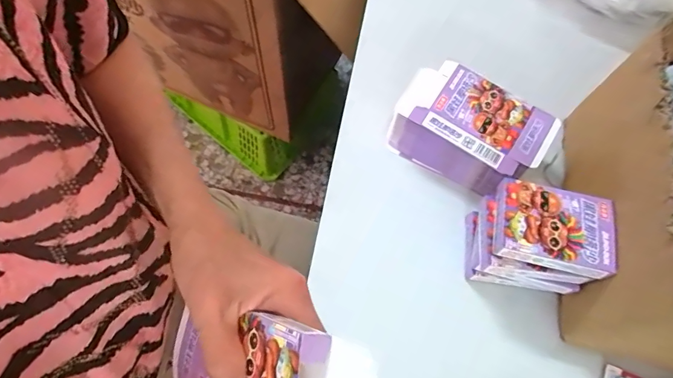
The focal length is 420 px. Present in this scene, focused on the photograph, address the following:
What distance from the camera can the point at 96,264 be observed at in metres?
0.26

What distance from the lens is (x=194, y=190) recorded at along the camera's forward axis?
0.28 meters

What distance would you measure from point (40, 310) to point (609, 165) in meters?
0.45

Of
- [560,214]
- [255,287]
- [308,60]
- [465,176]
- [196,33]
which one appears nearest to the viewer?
[255,287]

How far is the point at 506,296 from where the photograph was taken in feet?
1.35

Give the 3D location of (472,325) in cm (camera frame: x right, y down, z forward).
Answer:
(13.2, 13.2, 40.8)

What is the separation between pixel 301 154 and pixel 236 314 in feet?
3.23

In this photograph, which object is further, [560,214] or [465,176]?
[465,176]

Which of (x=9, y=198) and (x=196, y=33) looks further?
(x=196, y=33)

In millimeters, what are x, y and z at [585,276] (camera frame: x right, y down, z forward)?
(208, 73, 352)

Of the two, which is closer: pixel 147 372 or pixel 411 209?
pixel 147 372

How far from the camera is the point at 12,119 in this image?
19.9cm

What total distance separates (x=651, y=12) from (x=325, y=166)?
2.618 feet

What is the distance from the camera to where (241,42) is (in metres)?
0.74

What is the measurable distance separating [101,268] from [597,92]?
0.48m

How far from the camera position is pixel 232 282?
245mm

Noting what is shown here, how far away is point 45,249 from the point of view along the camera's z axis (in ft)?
0.74

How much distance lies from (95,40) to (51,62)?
71 millimetres

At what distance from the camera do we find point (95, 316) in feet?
0.88

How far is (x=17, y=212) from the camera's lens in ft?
0.68

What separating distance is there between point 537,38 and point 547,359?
418 mm

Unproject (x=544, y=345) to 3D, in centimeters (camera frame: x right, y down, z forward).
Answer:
(19.5, 14.7, 39.6)

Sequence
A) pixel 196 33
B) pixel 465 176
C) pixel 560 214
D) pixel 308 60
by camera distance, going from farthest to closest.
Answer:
pixel 308 60 → pixel 196 33 → pixel 465 176 → pixel 560 214
